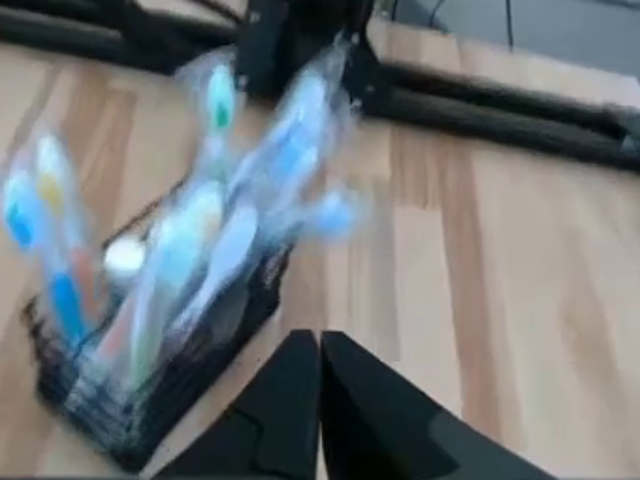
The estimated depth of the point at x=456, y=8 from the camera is 262.4 cm.
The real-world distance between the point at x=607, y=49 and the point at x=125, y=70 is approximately 264.3 cm.
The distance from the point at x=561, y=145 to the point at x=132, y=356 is 50.8 cm.
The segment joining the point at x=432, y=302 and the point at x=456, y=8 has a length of 241.9 cm.
